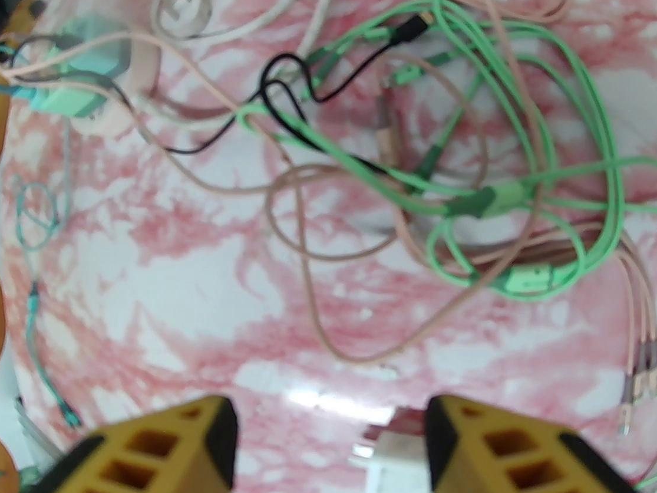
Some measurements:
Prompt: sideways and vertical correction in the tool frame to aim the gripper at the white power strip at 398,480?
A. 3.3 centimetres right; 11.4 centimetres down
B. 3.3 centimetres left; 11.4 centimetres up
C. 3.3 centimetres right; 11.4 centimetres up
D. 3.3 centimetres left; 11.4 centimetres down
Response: A. 3.3 centimetres right; 11.4 centimetres down

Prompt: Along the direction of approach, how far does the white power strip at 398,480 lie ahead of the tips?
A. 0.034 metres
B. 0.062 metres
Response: A. 0.034 metres

